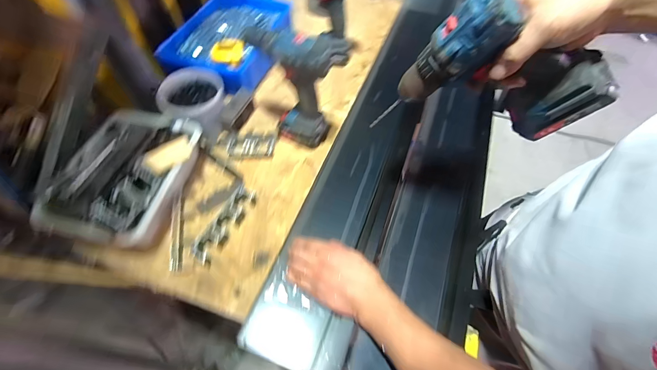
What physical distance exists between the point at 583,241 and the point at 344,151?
424 millimetres

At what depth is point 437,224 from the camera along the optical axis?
1.941ft

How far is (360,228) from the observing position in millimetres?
586

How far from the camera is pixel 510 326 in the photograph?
14.54 inches

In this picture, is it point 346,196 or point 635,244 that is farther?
point 346,196

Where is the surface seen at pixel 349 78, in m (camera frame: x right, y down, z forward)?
(0.054, -0.267, 0.777)

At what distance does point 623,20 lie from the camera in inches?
12.09

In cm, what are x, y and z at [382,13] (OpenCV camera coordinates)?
(16.8, -52.8, 95.2)

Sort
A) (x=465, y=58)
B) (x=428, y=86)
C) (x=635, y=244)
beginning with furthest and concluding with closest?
(x=428, y=86), (x=465, y=58), (x=635, y=244)

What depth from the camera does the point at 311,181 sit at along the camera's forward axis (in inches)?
23.72

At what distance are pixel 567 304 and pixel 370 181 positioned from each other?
0.378m

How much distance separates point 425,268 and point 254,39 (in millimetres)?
505

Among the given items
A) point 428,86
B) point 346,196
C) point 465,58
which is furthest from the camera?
point 346,196

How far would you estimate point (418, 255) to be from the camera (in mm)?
579

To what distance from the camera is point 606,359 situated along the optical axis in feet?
0.770

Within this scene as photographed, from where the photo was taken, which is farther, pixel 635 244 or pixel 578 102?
pixel 578 102

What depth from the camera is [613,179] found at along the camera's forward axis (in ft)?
0.873

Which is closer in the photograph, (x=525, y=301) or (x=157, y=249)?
(x=525, y=301)

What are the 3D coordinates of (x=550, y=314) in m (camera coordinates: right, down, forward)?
(0.215, 0.125, 0.300)

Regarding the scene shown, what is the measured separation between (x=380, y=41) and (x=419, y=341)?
777 millimetres

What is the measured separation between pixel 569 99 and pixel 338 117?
0.426m

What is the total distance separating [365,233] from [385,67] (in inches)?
17.10

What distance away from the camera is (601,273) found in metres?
0.252
